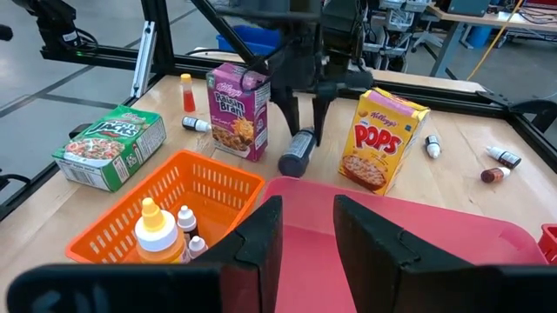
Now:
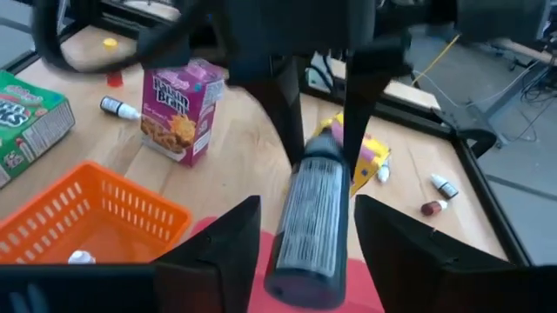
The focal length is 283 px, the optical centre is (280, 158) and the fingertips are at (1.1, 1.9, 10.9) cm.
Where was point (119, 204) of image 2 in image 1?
[206, 184]
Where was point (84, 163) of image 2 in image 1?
[180, 152]
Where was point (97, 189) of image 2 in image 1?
[189, 173]
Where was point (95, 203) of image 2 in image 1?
[188, 187]
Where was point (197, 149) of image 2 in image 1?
[258, 144]
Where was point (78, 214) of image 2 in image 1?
[177, 194]
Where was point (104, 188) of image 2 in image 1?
[195, 171]
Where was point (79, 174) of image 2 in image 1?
[177, 159]
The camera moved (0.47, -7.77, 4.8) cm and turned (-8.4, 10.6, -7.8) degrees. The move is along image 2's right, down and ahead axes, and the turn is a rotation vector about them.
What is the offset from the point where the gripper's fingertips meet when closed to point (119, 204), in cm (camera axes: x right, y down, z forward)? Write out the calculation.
Same point in image 1: (206, 184)
Lens distortion: small
Without the rotation = (206, 184) rotated by (8.4, -10.6, 7.8) degrees = (146, 128)
Parallax in y = 128 - 204 = -76 px
Pixels from centre = 128 - 158 = -30 px
Depth = (focal length * move down - pixels from centre * move ahead) / parallax = (283 * (-7.77) - (-30) * 4.8) / (-76) = (-2198.91 - (-144)) / (-76) = -2054.91 / (-76) = 27.0 cm
Right of the camera = (x - centre x) * depth / focal length = (119 - 280) * 27.0 / 283 = -15.4 cm
Down from the camera = (y - centre y) * depth / focal length = (204 - 158) * 27.0 / 283 = 4.4 cm
From the fingertips = (right, down, depth) - fingertips = (-15.4, 4.4, 27.0) - (1.1, 1.9, 10.9) = (-16.5, 2.5, 16.1) cm
Between the fingers? no
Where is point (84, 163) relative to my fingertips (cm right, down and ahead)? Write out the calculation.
Same point in image 1: (180, 152)
Lens distortion: small
Without the rotation = (180, 152) rotated by (8.4, -10.6, 7.8) degrees = (119, 89)
Parallax in y = 89 - 163 = -74 px
Pixels from centre = 89 - 158 = -69 px
Depth = (focal length * move down - pixels from centre * move ahead) / parallax = (283 * (-7.77) - (-69) * 4.8) / (-74) = (-2198.91 - (-331.2)) / (-74) = -1867.71 / (-74) = 25.2 cm
Right of the camera ≈ -17.6 cm
Down from the camera ≈ 0.5 cm
From the fingertips = (right, down, depth) - fingertips = (-17.6, 0.5, 25.2) - (1.1, 1.9, 10.9) = (-18.7, -1.4, 14.3) cm
Between the fingers? no
